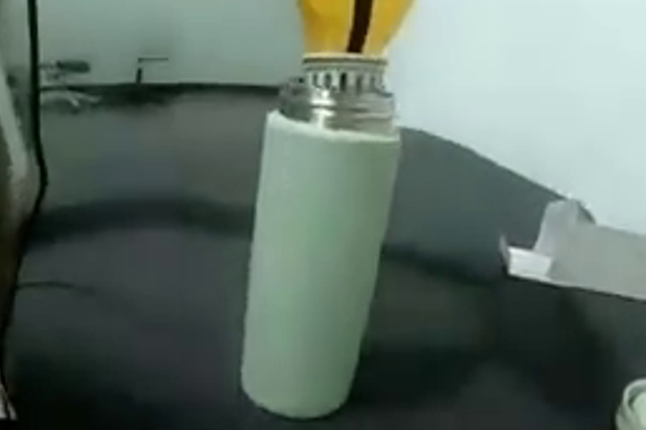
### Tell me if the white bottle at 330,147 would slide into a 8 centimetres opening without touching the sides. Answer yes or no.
yes

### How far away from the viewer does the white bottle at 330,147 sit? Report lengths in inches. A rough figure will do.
8 inches

